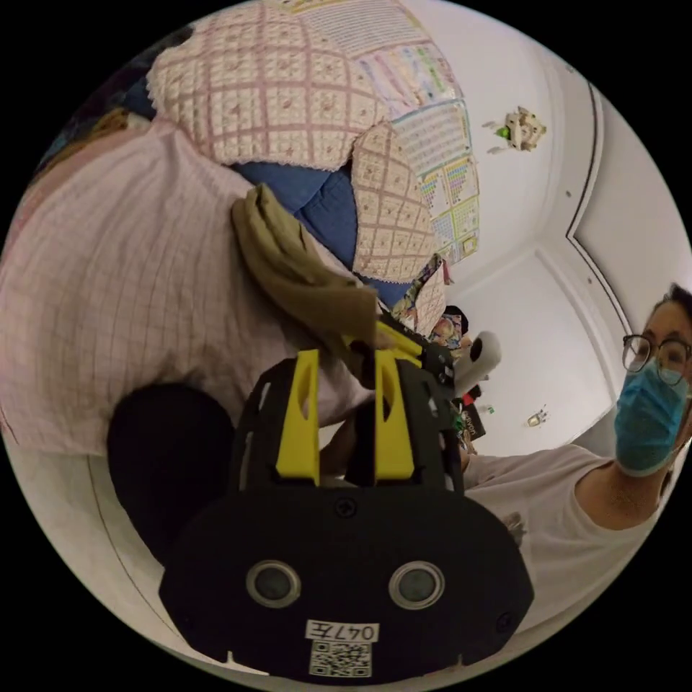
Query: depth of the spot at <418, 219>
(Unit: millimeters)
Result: 1134mm
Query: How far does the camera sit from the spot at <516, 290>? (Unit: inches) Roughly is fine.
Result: 106in
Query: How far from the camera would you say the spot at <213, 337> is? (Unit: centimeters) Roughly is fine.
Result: 23cm
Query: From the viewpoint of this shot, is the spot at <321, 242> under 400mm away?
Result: No
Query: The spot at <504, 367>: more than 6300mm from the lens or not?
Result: No
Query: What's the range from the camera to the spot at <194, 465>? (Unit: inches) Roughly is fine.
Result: 7in
